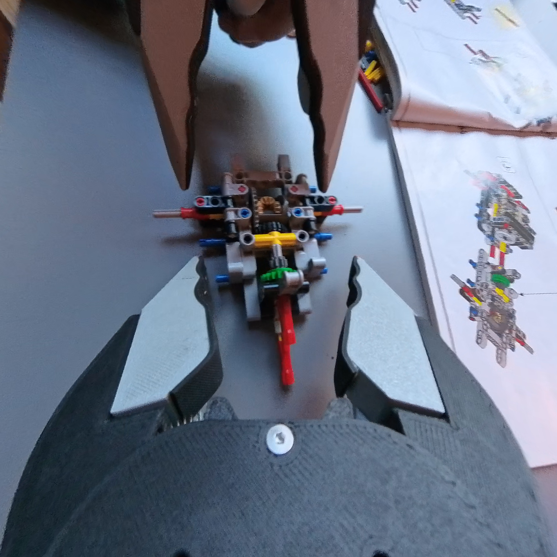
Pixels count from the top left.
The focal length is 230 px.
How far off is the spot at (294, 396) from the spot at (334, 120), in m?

Taking depth into account, the spot at (334, 120) and the spot at (294, 396) are 0.156 metres apart.

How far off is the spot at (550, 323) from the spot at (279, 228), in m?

Taking depth into account, the spot at (279, 228) and the spot at (550, 323) are 0.209 metres apart.

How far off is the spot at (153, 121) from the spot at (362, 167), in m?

Taking depth into account, the spot at (362, 167) and the spot at (153, 121) are 0.165 metres apart.

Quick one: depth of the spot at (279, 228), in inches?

Looking through the camera, the spot at (279, 228) is about 5.6 inches away.

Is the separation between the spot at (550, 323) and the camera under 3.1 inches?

no

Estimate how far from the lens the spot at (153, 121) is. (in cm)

In camera coordinates, the spot at (153, 121) has a depth of 17.4 centimetres.

